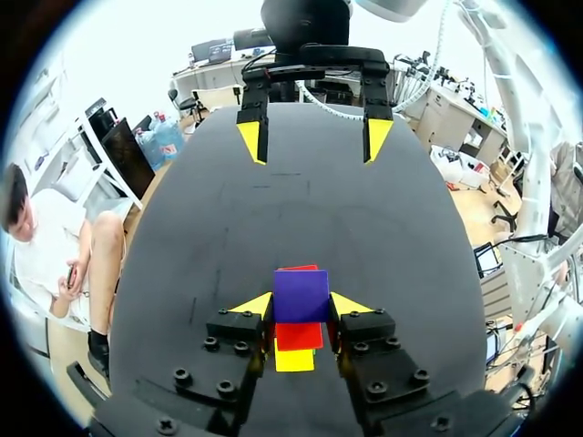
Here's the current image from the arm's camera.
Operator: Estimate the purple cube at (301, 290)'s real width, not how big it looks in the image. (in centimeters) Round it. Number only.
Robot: 3
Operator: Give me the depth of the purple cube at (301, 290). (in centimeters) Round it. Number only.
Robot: 10
